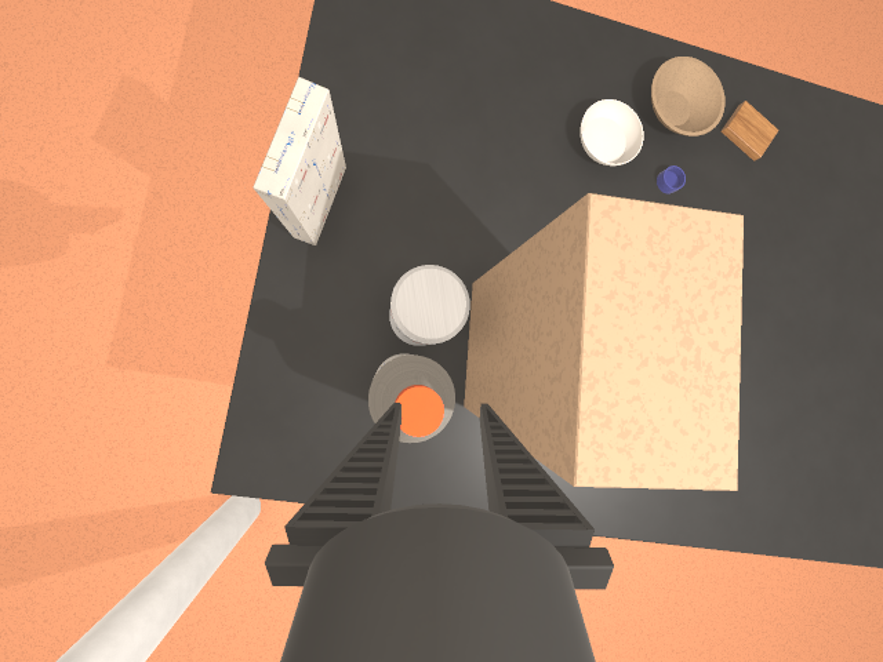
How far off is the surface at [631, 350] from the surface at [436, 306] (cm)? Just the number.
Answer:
15.9
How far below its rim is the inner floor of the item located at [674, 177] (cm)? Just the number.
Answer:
1.0
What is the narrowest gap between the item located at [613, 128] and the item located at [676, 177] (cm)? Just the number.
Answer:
4.6
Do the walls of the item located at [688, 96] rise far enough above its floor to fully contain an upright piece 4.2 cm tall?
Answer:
No.
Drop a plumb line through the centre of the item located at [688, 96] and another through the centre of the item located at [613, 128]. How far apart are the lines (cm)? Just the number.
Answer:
11.3
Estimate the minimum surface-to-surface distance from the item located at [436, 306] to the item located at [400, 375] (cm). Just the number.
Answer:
1.1
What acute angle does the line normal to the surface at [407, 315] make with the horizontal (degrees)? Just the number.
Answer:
89
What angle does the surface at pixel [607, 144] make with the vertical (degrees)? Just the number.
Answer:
90
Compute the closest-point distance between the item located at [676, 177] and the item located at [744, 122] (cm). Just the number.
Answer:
9.5
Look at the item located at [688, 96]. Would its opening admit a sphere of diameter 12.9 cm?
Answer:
No.
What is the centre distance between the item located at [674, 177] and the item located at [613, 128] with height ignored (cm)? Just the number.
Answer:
10.0
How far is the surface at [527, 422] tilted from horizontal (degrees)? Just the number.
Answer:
90
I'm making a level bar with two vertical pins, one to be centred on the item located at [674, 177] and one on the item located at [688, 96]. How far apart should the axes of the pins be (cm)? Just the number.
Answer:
9.8
